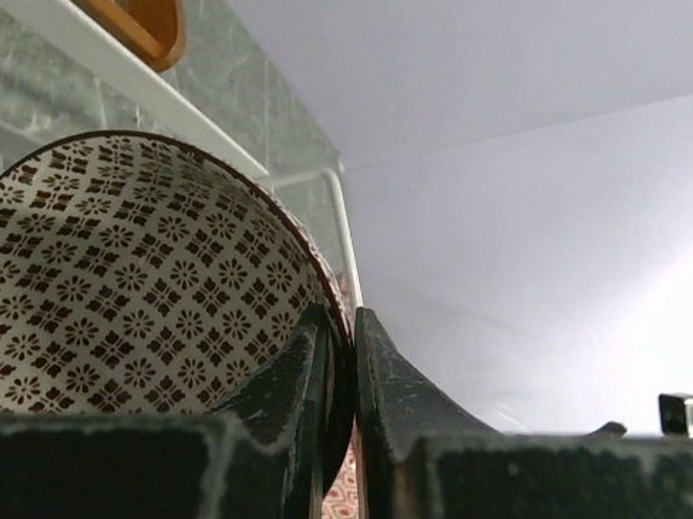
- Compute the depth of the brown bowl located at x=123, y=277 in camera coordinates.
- 181 mm
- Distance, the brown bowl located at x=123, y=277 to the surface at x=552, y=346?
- 812 mm
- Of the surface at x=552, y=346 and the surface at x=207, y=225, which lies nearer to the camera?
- the surface at x=207, y=225
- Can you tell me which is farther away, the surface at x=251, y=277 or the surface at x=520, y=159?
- the surface at x=520, y=159
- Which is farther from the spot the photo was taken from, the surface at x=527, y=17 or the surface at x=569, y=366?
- the surface at x=569, y=366
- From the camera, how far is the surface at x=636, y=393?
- 834 mm
